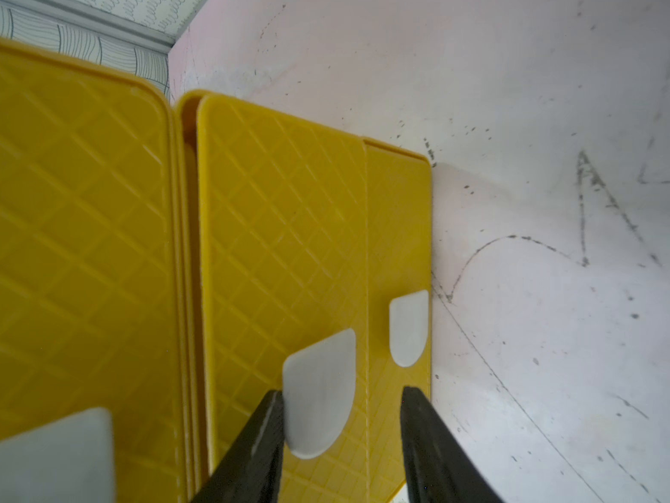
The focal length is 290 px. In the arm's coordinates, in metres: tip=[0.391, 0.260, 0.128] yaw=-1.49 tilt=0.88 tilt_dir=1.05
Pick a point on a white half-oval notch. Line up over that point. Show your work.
White half-oval notch: pixel (320, 389)
Spot straight below the gripper: (475, 329)
Error right in the picture ≈ -0.014 m
Error up in the picture ≈ -0.001 m
Picture right, in the arm's axes = (cos(yaw), sin(yaw)) = (cos(-1.49), sin(-1.49)) = (0.081, -0.997)
Picture up, in the arm's axes = (-sin(yaw), cos(yaw)) = (0.997, 0.081)
Move = error right × picture right + error up × picture up = -0.014 × (0.081, -0.997) + (-0.001) × (0.997, 0.081) = (-0.002, 0.014) m
Goal = tip + move = (0.391, 0.260) + (-0.002, 0.014) = (0.389, 0.274) m
Length of the move = √((-0.002)² + 0.014²) = 0.014 m
Lined up already (within 0.02 m)? 0.014 < 0.02, so yes
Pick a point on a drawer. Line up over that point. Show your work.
Drawer: pixel (280, 233)
Spot straight below the gripper: (475, 329)
Error right in the picture ≈ -0.019 m
Error up in the picture ≈ 0.053 m
Picture right, in the arm's axes = (cos(yaw), sin(yaw)) = (cos(-1.49), sin(-1.49)) = (0.081, -0.997)
Picture up, in the arm's axes = (-sin(yaw), cos(yaw)) = (0.997, 0.081)
Move = error right × picture right + error up × picture up = -0.019 × (0.081, -0.997) + 0.053 × (0.997, 0.081) = (0.051, 0.023) m
Goal = tip + move = (0.391, 0.260) + (0.051, 0.023) = (0.442, 0.283) m
Length of the move = √(0.051² + 0.023²) = 0.056 m
Lined up already (within 0.02 m)? 0.056 ≥ 0.02, so no
